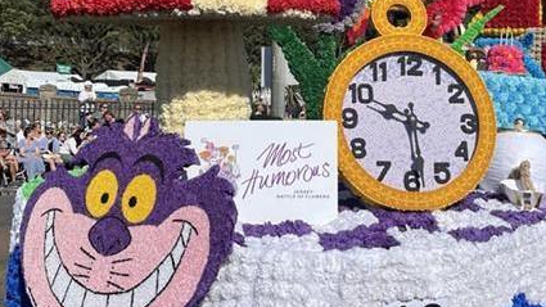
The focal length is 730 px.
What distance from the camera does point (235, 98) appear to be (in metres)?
4.76

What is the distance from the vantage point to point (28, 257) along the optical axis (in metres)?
4.02

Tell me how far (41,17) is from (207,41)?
4420 centimetres

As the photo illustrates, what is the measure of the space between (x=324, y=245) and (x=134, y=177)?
1052 millimetres

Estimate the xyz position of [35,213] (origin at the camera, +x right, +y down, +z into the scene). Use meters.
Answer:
(-1.30, 0.33, 4.11)

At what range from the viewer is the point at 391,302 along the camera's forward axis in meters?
3.22

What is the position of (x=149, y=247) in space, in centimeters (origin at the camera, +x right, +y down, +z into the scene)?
(-59, 45, 358)

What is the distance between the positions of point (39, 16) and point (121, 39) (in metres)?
5.16

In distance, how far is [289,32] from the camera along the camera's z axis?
5.26 meters

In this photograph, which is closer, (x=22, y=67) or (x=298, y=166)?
(x=298, y=166)

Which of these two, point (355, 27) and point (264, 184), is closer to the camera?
point (264, 184)

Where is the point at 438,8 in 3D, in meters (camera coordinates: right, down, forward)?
(1.51, -1.32, 6.51)

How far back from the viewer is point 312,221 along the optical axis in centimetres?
400

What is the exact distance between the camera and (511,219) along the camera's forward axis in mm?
4027

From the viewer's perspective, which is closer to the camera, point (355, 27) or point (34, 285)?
point (34, 285)

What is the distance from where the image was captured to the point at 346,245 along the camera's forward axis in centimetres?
346

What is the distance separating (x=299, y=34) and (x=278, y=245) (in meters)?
2.91

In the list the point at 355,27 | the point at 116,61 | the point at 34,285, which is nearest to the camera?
the point at 34,285

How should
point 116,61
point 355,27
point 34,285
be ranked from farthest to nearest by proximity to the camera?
point 116,61, point 355,27, point 34,285

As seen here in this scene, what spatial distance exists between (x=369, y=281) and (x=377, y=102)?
4.38 feet

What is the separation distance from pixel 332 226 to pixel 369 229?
0.25 meters

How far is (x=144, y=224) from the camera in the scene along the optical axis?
364 cm

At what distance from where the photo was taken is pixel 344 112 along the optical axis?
421cm
